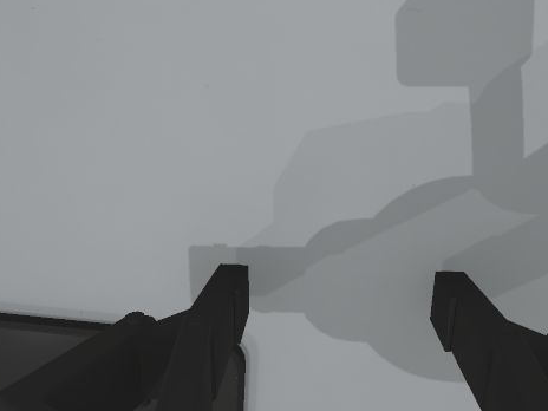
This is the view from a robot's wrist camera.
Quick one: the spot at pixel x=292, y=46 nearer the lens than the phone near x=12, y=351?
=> yes
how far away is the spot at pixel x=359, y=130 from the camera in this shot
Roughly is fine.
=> About 14 cm.
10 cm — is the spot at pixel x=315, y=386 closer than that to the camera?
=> no
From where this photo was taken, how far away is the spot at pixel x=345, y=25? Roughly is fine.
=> I'd estimate 13 cm.
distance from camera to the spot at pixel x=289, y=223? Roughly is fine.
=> Roughly 15 cm from the viewpoint.
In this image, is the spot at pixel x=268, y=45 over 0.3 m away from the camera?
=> no
